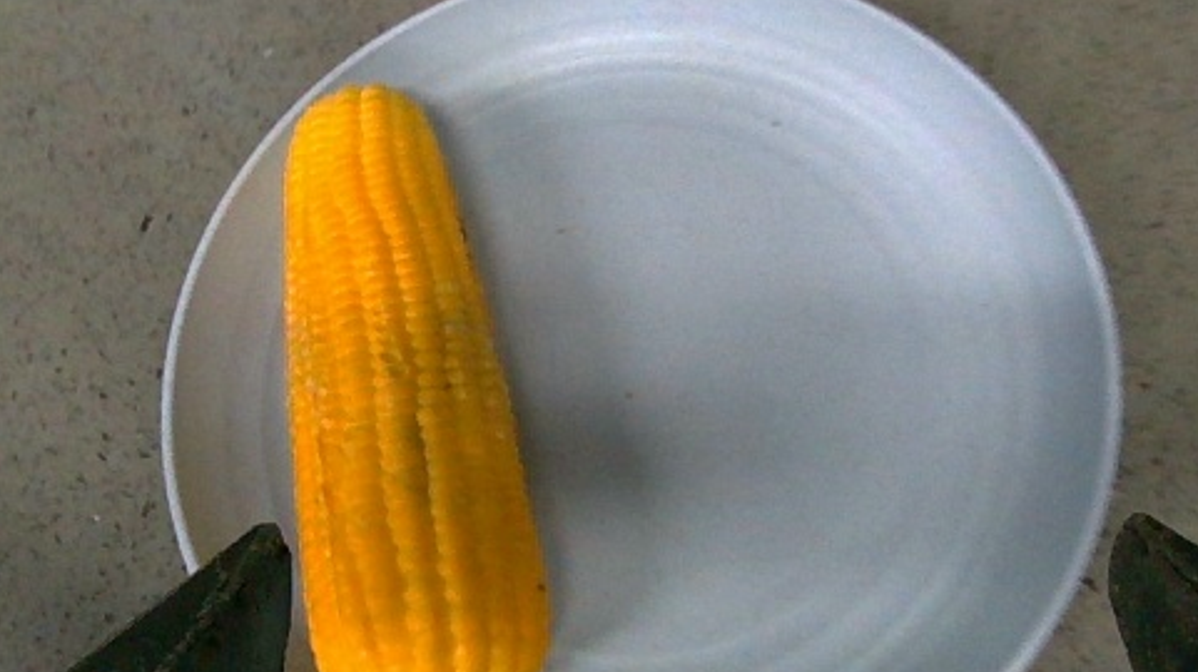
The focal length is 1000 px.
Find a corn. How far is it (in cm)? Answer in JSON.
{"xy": [424, 586], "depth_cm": 19.5}
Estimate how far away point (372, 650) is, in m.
0.193
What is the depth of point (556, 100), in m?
0.287
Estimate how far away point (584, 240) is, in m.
0.269
